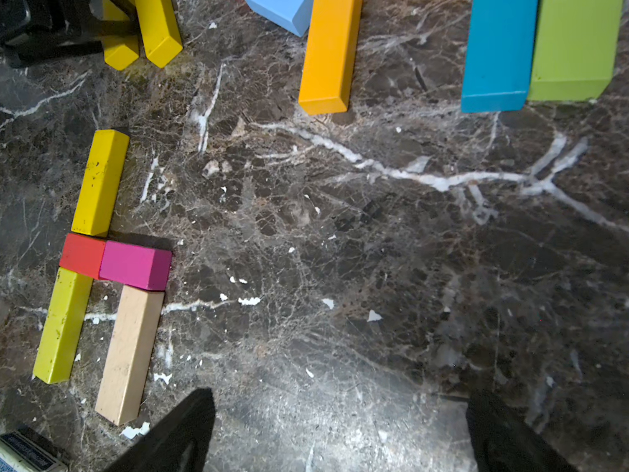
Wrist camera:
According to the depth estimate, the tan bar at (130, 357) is twenty-two centimetres from the camera.
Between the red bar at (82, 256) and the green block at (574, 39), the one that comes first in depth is the green block.
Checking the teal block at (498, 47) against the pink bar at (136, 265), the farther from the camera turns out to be the pink bar.
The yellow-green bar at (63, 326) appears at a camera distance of twenty-six centimetres.
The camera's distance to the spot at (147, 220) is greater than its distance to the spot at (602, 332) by fourteen centimetres.
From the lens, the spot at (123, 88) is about thirty centimetres away.
